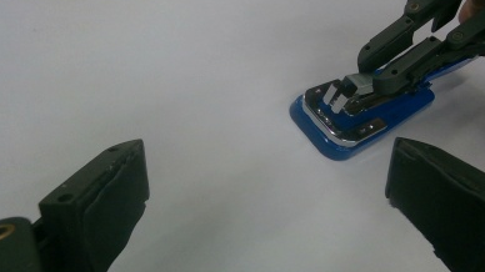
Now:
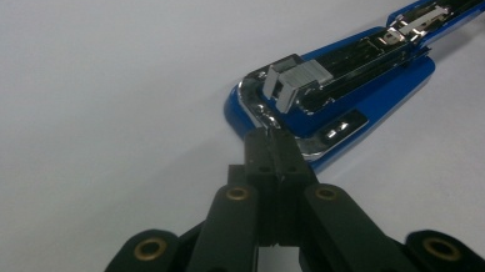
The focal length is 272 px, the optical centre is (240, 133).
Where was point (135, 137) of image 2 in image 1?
[235, 123]
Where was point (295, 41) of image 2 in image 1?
[334, 71]
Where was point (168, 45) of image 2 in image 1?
[248, 66]
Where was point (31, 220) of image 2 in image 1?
[181, 163]
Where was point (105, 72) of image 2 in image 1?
[210, 80]
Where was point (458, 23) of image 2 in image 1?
[451, 67]
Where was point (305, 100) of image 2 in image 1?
[349, 107]
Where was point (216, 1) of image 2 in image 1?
[277, 38]
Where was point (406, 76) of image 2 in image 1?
[413, 101]
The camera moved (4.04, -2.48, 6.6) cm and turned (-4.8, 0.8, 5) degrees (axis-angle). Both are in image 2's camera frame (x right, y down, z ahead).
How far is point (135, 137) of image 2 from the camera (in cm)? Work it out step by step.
In image 1: (235, 123)
Lens distortion: small
Without the rotation = (235, 123) rotated by (4.8, -0.8, -5) degrees = (229, 101)
Parallax in x = 229 - 135 = 94 px
Pixels from centre = 229 - 240 = -11 px
Depth = (focal length × move right - pixels from centre × move ahead) / parallax = (272 × 4.04 - (-11) × 6.6) / 94 = (1098.88 - (-72.6)) / 94 = 1171.48 / 94 = 12.5 cm
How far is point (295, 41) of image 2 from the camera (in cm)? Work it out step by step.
In image 1: (334, 71)
Lens distortion: small
Without the rotation = (334, 71) rotated by (4.8, -0.8, -5) degrees = (325, 39)
Parallax in x = 325 - 295 = 30 px
Pixels from centre = 325 - 240 = 85 px
Depth = (focal length × move right - pixels from centre × move ahead) / parallax = (272 × 4.04 - 85 × 6.6) / 30 = (1098.88 - 561) / 30 = 537.88 / 30 = 17.9 cm
